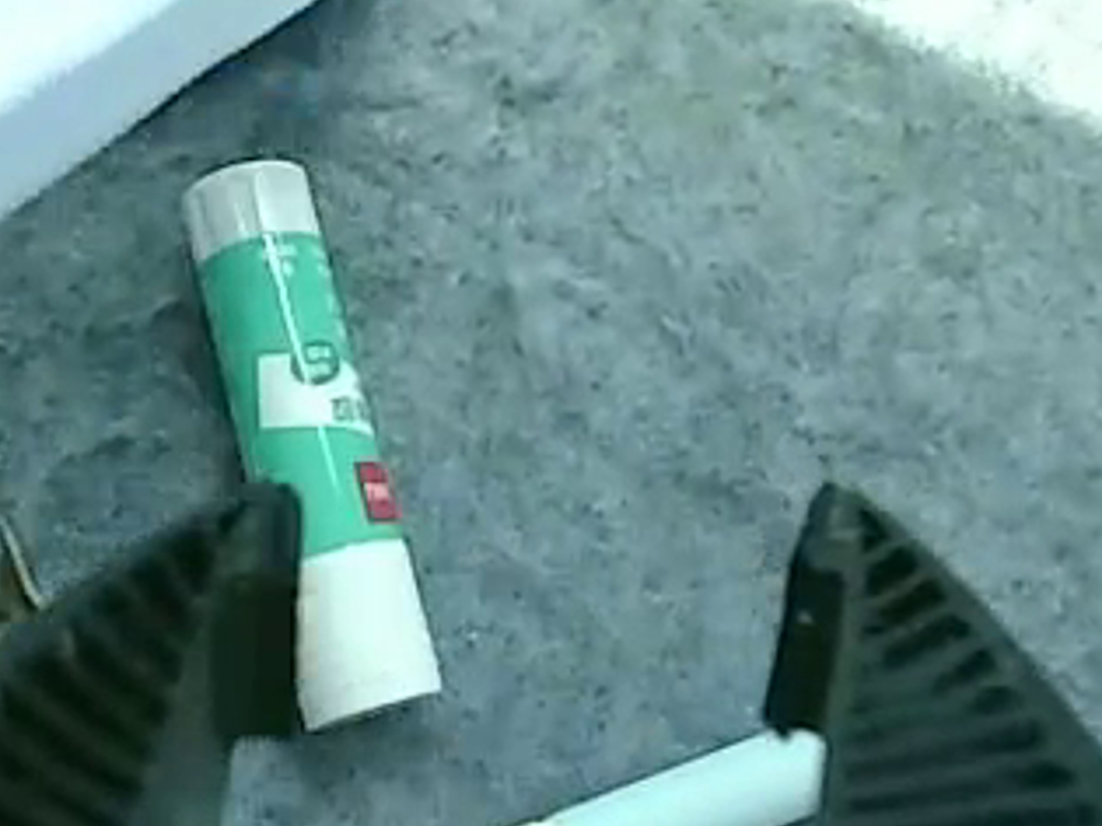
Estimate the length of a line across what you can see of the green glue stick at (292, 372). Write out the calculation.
True span ≈ 8.2 cm
Edges: (243, 166), (374, 710)
Apparent span = √((374 - 243)² + (710 - 166)²) = 560 px
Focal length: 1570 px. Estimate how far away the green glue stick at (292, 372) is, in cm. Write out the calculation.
Depth = focal length · true span / apparent span = 1570 · 8.2 / 560 = 23.0 cm
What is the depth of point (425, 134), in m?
0.26
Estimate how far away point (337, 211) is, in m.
0.26
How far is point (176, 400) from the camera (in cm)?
24.3
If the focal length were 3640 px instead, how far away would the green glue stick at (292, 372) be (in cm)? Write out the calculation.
Depth = focal length · true span / apparent span = 3640 · 8.2 / 560 = 53.3 cm
